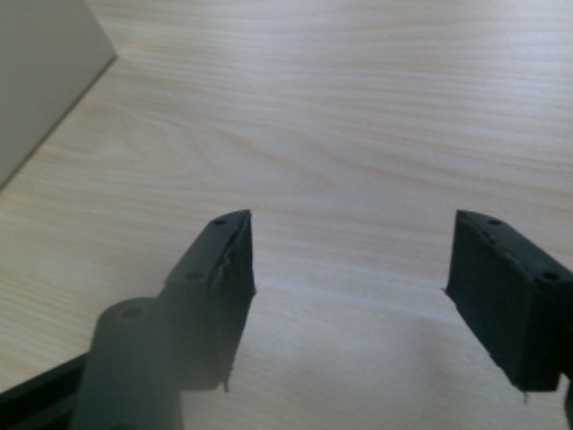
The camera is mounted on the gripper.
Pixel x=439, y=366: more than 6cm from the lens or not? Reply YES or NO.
YES
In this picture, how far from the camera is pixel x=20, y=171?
21.1cm
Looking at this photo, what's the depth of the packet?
I don't see any packet in this image.
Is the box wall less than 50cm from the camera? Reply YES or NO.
YES
